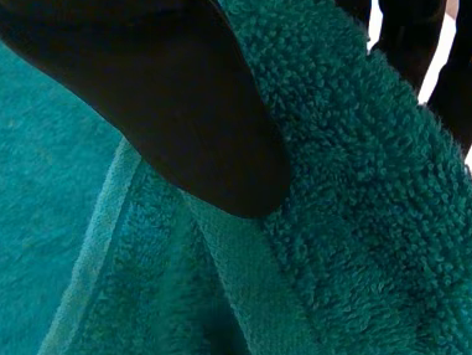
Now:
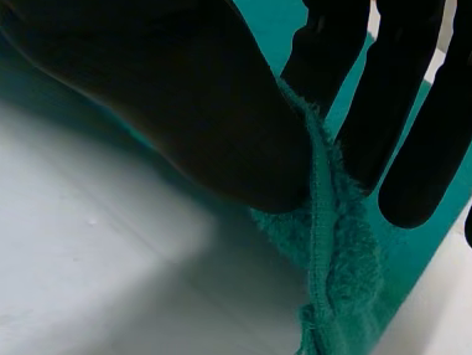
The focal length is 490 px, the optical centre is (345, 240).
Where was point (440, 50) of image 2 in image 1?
out of view
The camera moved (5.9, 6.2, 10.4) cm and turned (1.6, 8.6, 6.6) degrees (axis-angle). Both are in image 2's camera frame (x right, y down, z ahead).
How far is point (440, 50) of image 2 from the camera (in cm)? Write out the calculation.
Match in image 1: out of view, so can't triangulate
Depth ≈ 61.0 cm
